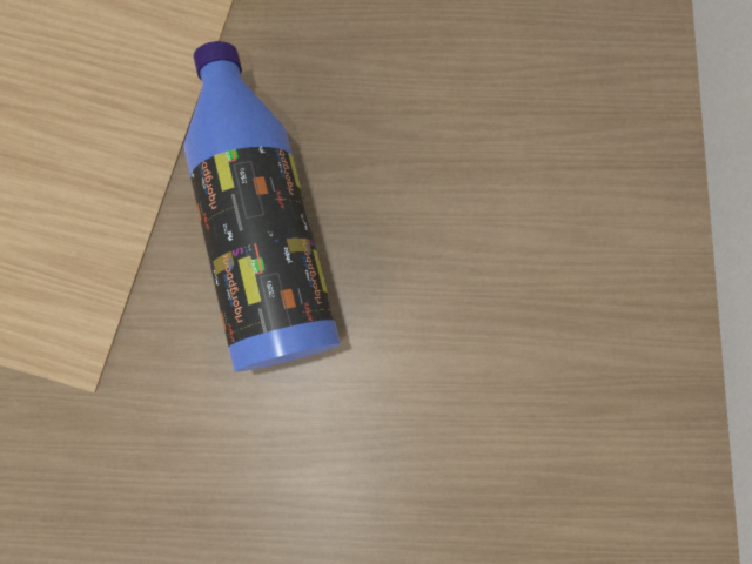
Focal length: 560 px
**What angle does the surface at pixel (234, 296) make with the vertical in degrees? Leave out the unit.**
57

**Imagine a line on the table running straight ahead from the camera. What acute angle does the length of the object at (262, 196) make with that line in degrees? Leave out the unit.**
15

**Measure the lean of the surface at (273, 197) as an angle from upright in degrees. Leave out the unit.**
58

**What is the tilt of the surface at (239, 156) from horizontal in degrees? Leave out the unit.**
7

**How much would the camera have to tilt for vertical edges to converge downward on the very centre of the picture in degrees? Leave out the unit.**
9

